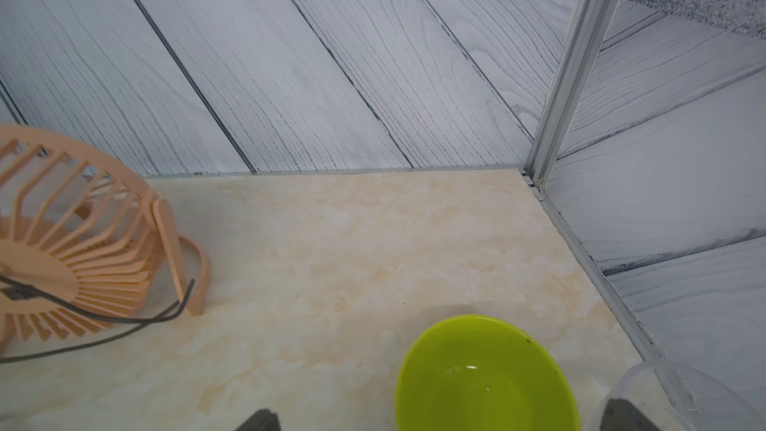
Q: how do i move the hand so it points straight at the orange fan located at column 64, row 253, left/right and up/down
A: 21.7 cm left, then 0.3 cm up
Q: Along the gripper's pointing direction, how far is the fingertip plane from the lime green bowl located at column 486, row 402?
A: 8.9 cm
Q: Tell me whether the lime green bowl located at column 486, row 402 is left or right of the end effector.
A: right
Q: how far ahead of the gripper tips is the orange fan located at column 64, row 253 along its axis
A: 9.3 cm
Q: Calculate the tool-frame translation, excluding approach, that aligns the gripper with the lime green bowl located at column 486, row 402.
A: 4.1 cm right, then 11.0 cm down
